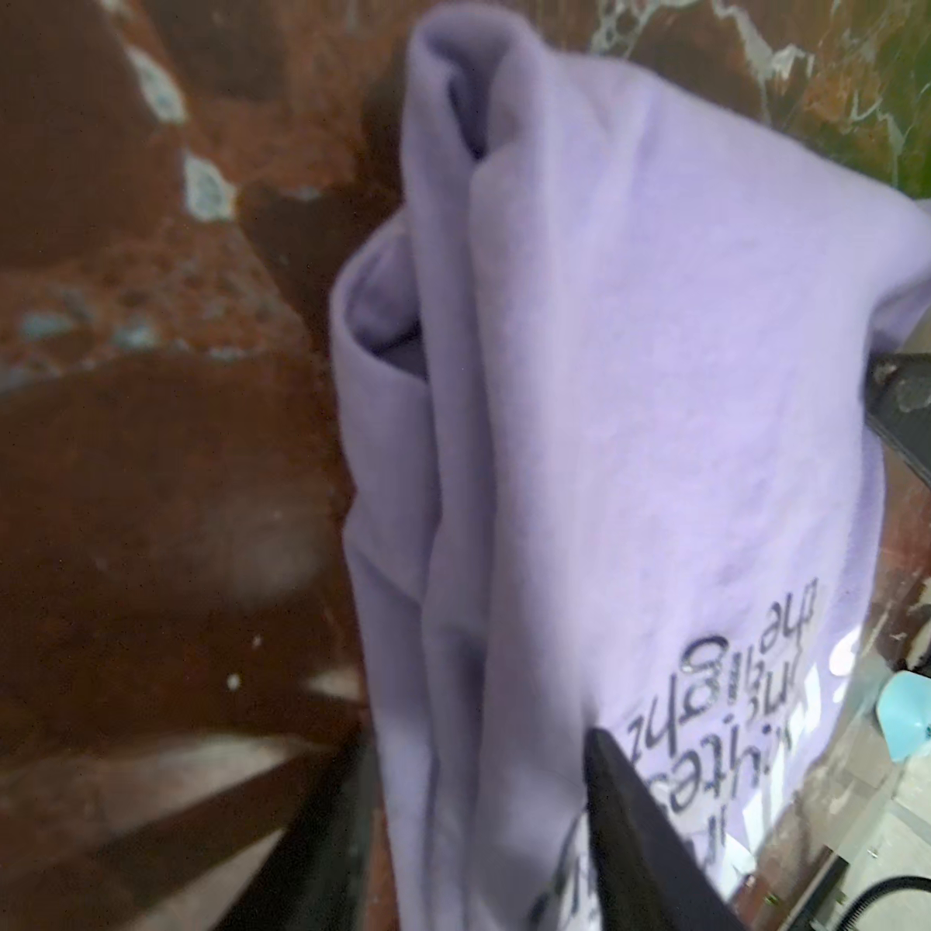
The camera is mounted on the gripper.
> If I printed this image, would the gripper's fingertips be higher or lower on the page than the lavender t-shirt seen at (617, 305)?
The gripper's fingertips are lower in the image.
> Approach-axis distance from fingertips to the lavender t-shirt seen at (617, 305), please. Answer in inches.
Around 0.6 inches to go.
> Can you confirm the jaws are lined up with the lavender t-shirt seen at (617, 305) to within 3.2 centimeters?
nope
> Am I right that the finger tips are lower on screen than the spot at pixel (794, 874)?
Nope.
